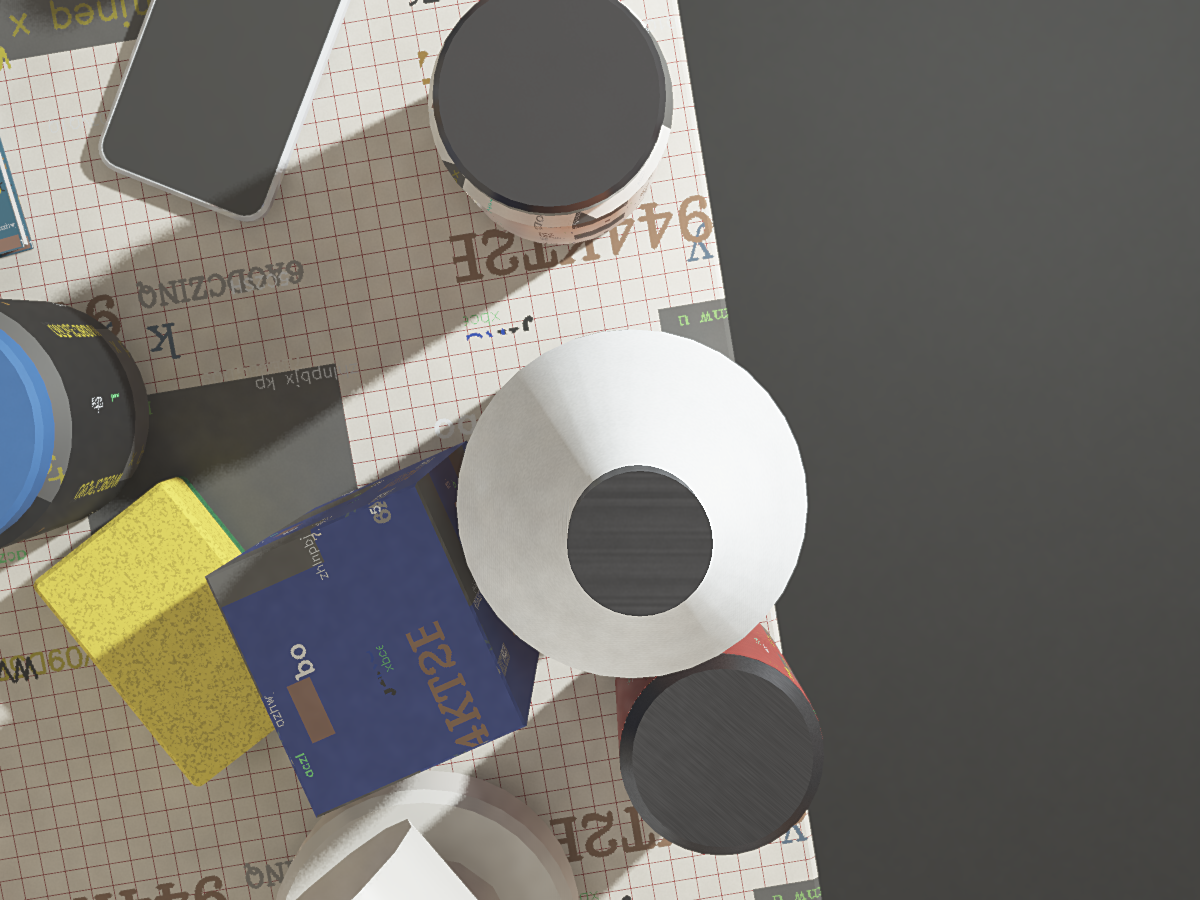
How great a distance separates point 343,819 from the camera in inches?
24.95

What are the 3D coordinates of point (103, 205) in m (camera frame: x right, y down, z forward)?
(-0.191, -0.094, 0.651)

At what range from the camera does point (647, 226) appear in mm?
652

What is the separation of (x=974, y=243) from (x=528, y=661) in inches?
41.18

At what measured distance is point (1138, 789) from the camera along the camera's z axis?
153.0 centimetres

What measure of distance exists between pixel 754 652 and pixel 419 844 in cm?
12.7

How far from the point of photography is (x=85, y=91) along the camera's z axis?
0.648 meters

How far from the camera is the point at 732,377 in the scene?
1.368ft

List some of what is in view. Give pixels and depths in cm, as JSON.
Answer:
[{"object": "jar", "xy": [552, 114], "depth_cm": 51.9}, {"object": "bottle", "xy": [631, 503], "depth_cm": 34.7}]

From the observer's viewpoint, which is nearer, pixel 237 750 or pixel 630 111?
pixel 630 111

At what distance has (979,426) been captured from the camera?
1.507 metres

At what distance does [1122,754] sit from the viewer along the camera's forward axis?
1.528 m

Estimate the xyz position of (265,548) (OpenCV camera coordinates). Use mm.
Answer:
(-95, 28, 480)

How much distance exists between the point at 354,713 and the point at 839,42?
1.131 meters

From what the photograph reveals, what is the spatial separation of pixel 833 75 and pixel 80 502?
102.9cm

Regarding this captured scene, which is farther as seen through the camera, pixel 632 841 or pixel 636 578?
pixel 632 841

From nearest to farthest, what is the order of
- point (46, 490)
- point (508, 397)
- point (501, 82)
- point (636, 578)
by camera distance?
point (636, 578) → point (508, 397) → point (501, 82) → point (46, 490)

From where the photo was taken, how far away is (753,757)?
542 mm
